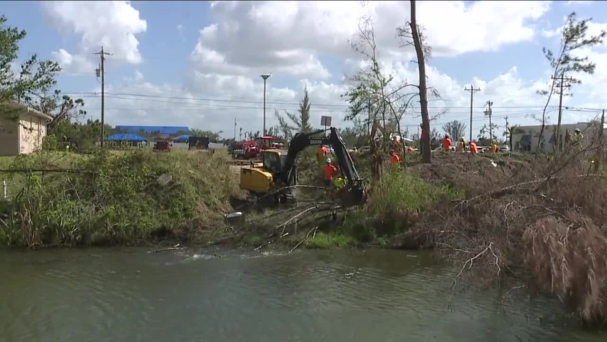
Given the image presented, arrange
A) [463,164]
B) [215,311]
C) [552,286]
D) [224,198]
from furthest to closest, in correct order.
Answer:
[463,164]
[224,198]
[215,311]
[552,286]

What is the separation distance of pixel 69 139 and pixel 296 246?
27.0 m

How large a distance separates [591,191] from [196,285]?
832 cm

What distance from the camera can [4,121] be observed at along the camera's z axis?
21.6 meters

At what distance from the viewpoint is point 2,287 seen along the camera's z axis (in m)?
12.8

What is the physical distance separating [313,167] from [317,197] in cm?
583

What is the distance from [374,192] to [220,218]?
530 centimetres

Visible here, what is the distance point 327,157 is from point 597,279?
15830 millimetres

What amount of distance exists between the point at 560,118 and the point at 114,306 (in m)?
31.3

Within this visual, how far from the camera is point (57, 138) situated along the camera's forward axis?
21.1m

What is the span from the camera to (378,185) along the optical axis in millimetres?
18516

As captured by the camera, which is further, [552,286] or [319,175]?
[319,175]

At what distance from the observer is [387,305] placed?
36.8 ft

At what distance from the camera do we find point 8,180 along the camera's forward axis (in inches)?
771

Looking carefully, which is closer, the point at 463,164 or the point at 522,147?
the point at 463,164

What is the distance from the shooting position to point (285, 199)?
806 inches

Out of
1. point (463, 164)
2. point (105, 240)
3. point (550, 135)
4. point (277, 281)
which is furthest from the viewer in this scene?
point (550, 135)

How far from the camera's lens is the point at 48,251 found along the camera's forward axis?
16875 millimetres

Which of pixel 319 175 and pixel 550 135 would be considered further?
pixel 550 135

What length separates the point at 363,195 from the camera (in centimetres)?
1914

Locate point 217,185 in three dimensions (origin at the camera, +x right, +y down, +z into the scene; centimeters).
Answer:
(-320, 52, 2164)

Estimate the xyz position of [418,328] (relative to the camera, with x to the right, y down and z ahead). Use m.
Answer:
(1.95, 2.65, 9.77)

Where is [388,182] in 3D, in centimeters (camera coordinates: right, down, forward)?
(268, 37, 1831)
